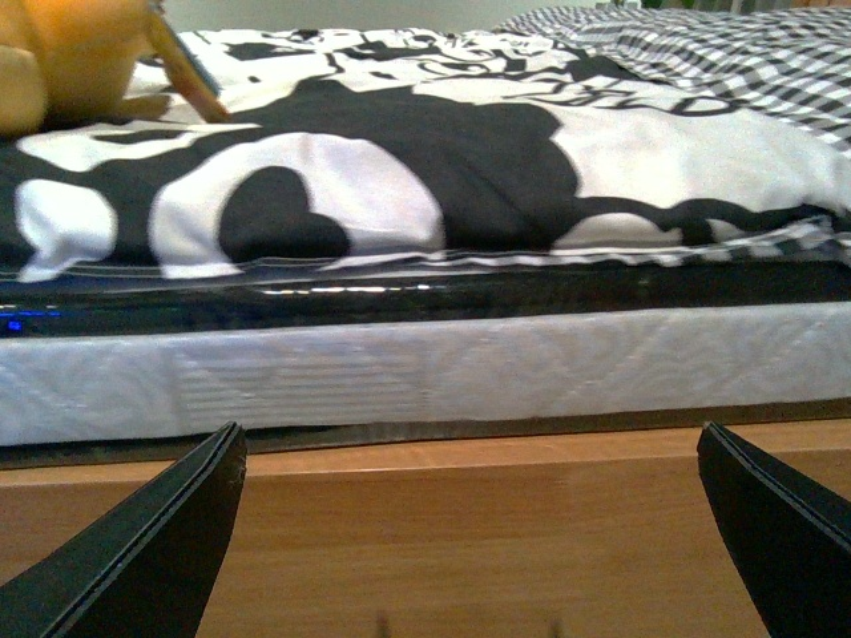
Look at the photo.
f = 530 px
The plush toy at x=68, y=53 lies at roughly 12 inches from the camera.
Measured sideways from the fingers, the position of the plush toy at x=68, y=53 is 8 inches left.
